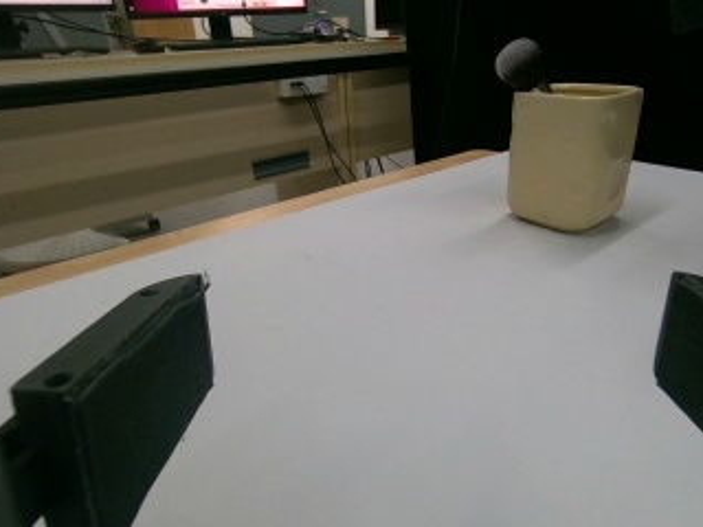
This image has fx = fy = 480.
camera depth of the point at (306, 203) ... 0.549 m
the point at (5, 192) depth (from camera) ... 1.199 m
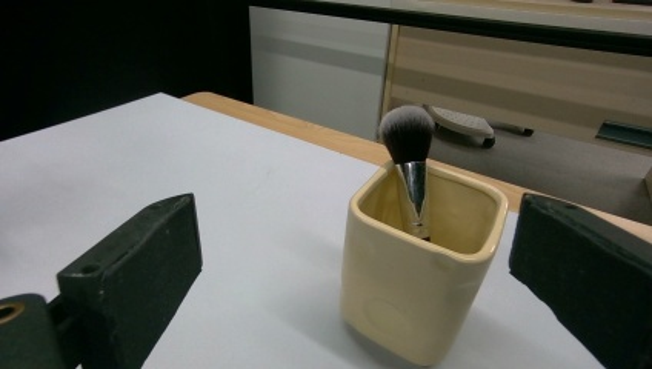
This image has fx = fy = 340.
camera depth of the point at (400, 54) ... 1.387 m
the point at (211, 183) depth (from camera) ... 0.398 m
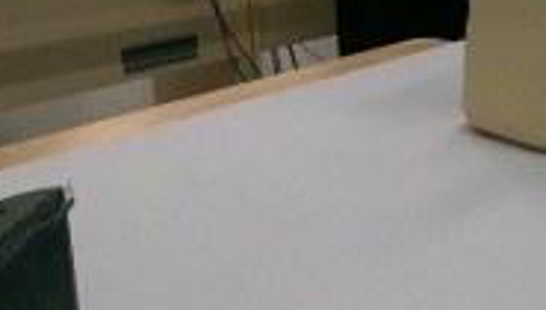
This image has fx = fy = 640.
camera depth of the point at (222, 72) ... 1.760 m
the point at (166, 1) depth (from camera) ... 1.569 m
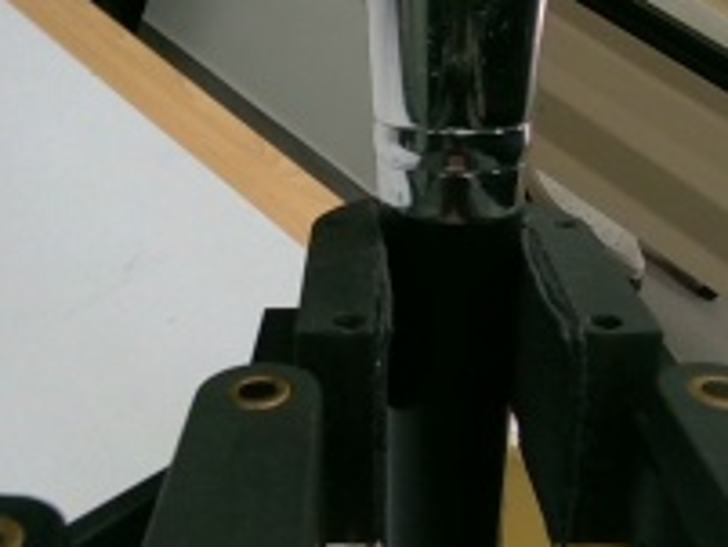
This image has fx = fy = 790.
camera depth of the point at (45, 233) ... 0.359 m
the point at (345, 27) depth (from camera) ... 1.559 m
